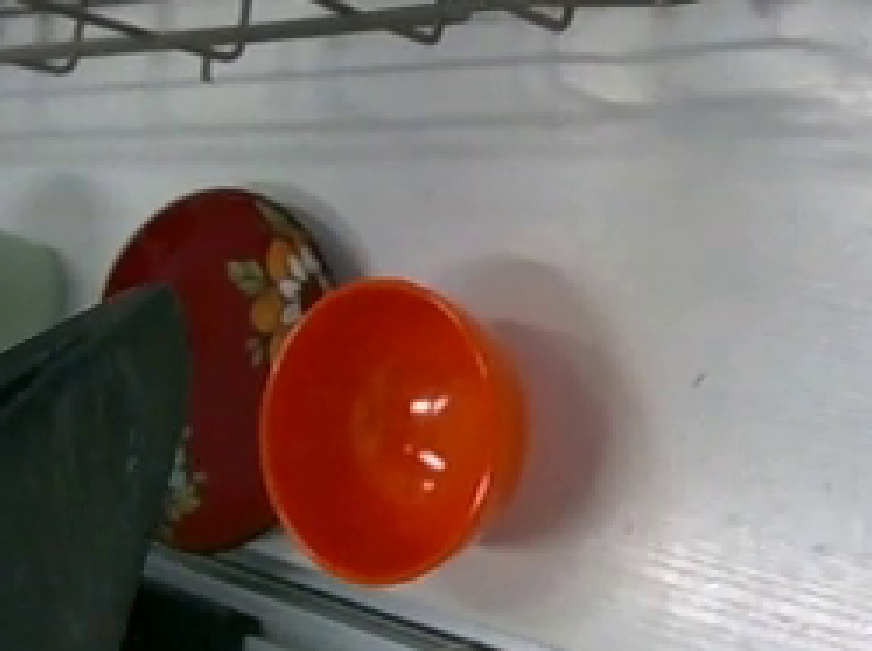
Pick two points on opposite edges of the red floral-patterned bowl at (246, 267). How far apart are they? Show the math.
True size ≈ 15.1 cm
Edge pixels: (199, 195), (270, 523)
Size in the image = √((270 − 199)² + (523 − 195)²) = 336 px
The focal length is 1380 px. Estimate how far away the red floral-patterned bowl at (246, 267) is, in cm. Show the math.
Depth = focal length × true size ÷ size in the image = 1380 × 15.1 ÷ 336 = 62.0 cm
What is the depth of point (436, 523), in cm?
52.0
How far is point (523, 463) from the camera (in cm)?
50.0
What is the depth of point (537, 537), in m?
0.532
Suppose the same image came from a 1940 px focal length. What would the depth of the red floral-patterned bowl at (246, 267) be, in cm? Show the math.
Depth = focal length × true size ÷ size in the image = 1940 × 15.1 ÷ 336 = 87.2 cm
